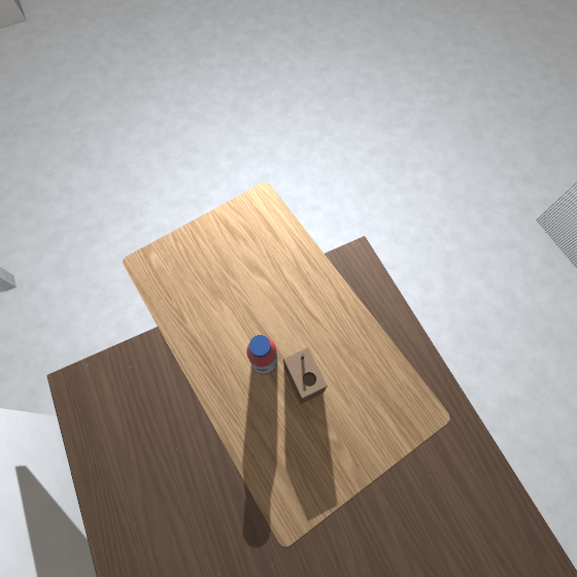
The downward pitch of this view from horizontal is 68 deg.
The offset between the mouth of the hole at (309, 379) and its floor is 0.027m.
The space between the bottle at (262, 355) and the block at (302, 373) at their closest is 0.012m.
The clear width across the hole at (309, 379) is 0.021m.
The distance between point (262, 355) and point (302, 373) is 0.069m.
